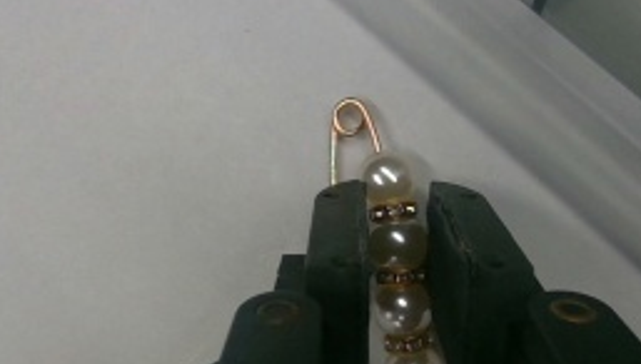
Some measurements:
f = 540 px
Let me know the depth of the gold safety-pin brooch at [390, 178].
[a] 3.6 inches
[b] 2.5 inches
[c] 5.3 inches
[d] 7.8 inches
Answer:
[a] 3.6 inches
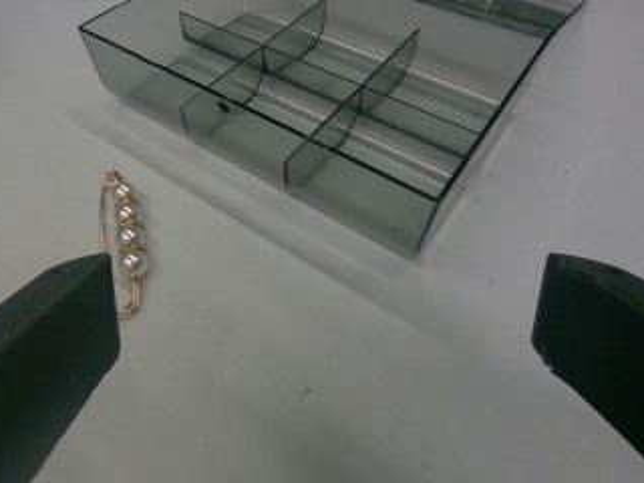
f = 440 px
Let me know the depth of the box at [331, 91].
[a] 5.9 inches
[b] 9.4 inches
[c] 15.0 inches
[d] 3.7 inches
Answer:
[b] 9.4 inches
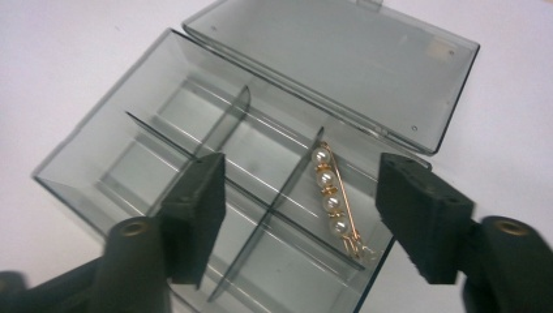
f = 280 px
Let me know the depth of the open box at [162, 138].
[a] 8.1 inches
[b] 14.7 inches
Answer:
[a] 8.1 inches
